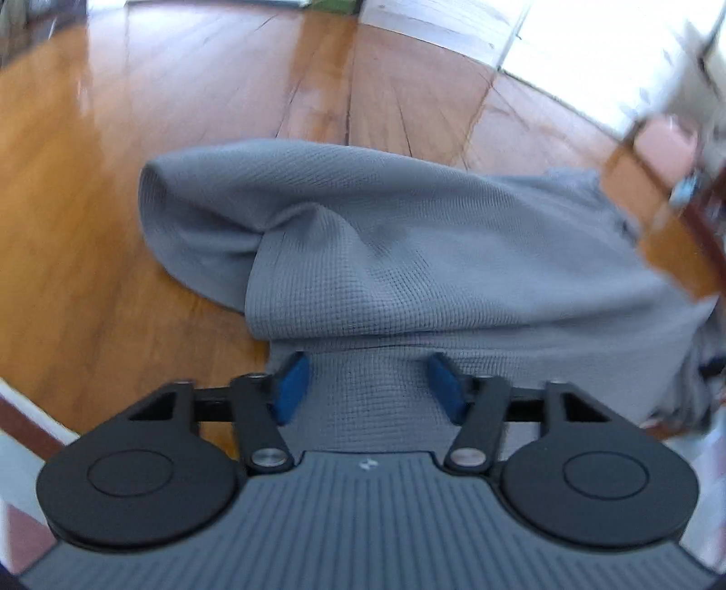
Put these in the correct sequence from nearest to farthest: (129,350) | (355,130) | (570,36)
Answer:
1. (129,350)
2. (355,130)
3. (570,36)

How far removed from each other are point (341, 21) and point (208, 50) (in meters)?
0.520

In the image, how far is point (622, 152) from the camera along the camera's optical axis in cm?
87.0

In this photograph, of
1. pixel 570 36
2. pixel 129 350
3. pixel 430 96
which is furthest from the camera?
pixel 570 36

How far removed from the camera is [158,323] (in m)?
0.169

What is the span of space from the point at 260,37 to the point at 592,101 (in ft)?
3.694

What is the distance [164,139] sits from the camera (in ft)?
0.860

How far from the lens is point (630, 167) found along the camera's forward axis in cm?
77.3

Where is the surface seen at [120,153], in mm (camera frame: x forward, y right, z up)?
(237, -236, 129)

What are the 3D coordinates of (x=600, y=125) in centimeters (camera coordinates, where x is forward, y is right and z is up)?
(97.5, 89.2, 64.0)

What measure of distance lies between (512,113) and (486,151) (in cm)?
27.4

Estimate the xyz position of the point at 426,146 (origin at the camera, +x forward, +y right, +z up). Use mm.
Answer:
(368, 65, 167)

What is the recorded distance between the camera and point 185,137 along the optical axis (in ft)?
0.887

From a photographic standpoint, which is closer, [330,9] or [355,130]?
[355,130]

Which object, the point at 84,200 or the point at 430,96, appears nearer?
the point at 84,200

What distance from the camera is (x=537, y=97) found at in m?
0.818

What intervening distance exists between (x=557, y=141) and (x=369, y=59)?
1.348 ft

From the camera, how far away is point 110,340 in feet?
0.502

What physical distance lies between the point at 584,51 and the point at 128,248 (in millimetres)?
1312

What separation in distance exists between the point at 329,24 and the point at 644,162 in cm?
118.9

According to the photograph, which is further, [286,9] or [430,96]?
[286,9]

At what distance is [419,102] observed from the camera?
1.491 feet

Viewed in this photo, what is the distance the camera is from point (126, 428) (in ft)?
0.194
